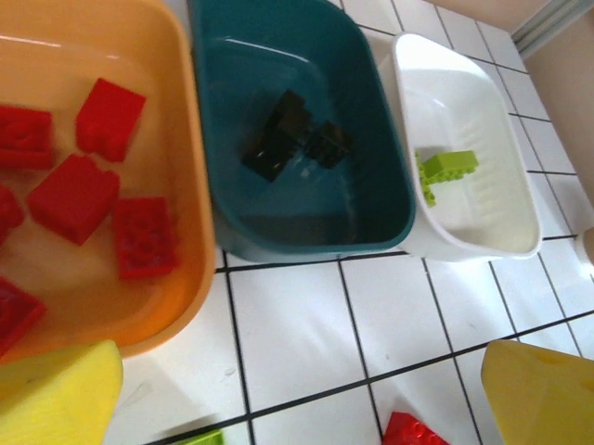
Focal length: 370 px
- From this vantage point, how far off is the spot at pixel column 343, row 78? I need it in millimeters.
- approx. 359 mm
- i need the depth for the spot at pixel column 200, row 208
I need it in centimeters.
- approx. 20.8 cm
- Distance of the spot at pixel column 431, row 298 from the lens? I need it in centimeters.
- approx. 34.7 cm
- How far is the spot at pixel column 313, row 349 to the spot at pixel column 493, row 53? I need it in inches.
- approx. 23.5 in
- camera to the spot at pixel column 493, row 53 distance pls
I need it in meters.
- approx. 0.609 m
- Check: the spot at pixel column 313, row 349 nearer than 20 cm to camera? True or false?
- false
